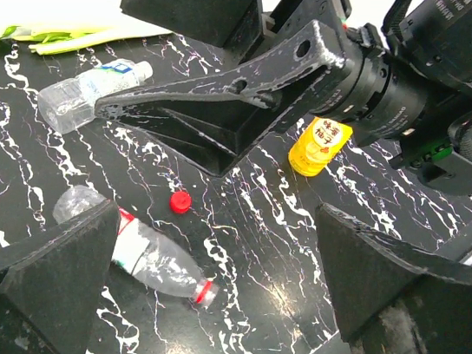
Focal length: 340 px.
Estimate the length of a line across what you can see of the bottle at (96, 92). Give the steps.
Real span: about 20.1 cm
Endpoints: (42, 116), (152, 69)
Apparent span = sqrt((152 - 42)^2 + (116 - 69)^2) = 120 px
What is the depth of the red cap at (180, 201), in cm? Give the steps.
Real span: about 3.3 cm
Endpoints: (180, 191), (180, 213)
Apparent span = 213 - 191 = 22 px
Distance = focal length * real span / apparent span = 340 * 3.3 / 22 = 51.0 cm
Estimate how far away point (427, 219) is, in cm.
64.6
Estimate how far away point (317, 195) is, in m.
0.607
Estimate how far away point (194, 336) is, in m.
0.424
